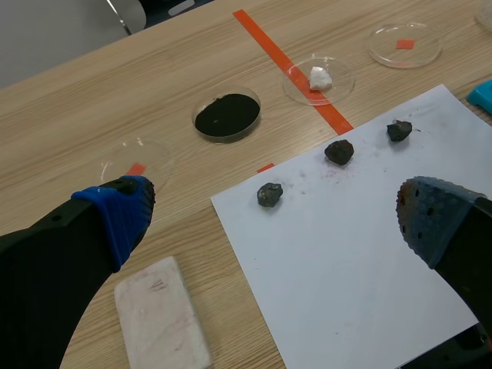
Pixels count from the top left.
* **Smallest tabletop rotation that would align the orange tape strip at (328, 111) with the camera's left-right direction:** 66 degrees
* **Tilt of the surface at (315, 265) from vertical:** 89 degrees
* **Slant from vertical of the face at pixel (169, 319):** 89 degrees
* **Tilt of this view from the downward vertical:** 34 degrees
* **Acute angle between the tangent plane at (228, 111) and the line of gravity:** 88 degrees
